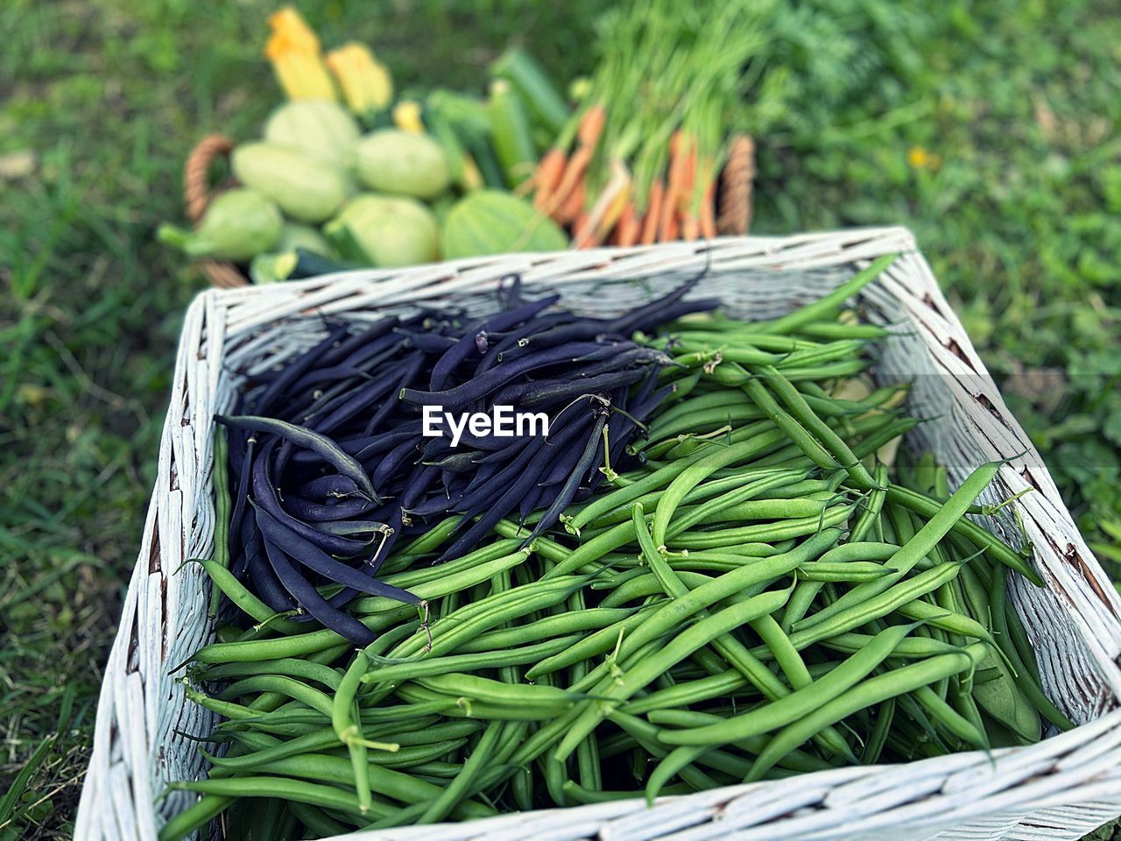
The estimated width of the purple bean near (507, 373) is 1.0 centimetres.
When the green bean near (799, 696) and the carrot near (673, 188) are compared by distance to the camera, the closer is the green bean.
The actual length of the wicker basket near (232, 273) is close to 43.1 centimetres.
